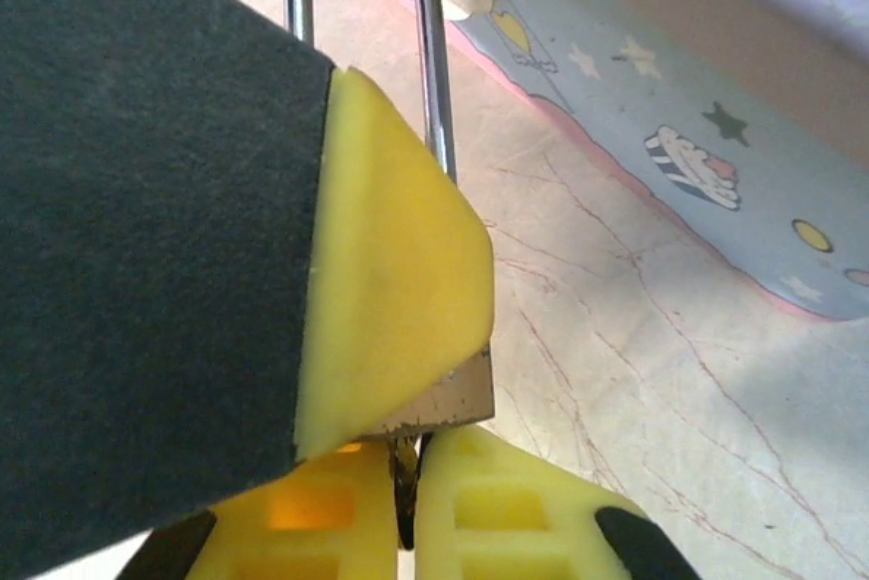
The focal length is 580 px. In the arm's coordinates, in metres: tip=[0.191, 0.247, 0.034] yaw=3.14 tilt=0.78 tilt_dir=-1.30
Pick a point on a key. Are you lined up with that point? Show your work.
Key: at (403, 465)
Where the gripper would land, going straight down: (403, 449)
Error right in the picture ≈ 0.004 m
Error up in the picture ≈ -0.001 m
Picture right, in the arm's axes = (cos(yaw), sin(yaw)) = (cos(3.14), sin(3.14)) = (-1.000, 0.002)
Picture up, in the arm's axes = (-sin(yaw), cos(yaw)) = (-0.002, -1.000)
Move = error right × picture right + error up × picture up = 0.004 × (-1.000, 0.002) + (-0.001) × (-0.002, -1.000) = (-0.004, 0.001) m
New position = tip + move = (0.191, 0.247) + (-0.004, 0.001) = (0.187, 0.248) m
Distance to move = √((-0.004)² + 0.001²) = 0.004 m
Lined up (within 0.02 m)? 0.004 < 0.02, so yes
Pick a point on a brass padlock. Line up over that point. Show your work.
Brass padlock: at (456, 392)
Where the gripper would land, going straight down: (403, 449)
Error right in the picture ≈ 0.011 m
Error up in the picture ≈ 0.008 m
Picture right, in the arm's axes = (cos(yaw), sin(yaw)) = (cos(3.14), sin(3.14)) = (-1.000, 0.002)
Picture up, in the arm's axes = (-sin(yaw), cos(yaw)) = (-0.002, -1.000)
Move = error right × picture right + error up × picture up = 0.011 × (-1.000, 0.002) + 0.008 × (-0.002, -1.000) = (-0.011, -0.008) m
New position = tip + move = (0.191, 0.247) + (-0.011, -0.008) = (0.180, 0.239) m
Distance to move = √((-0.011)² + (-0.008)²) = 0.014 m
Already lined up (within 0.02 m)? 0.014 < 0.02, so yes
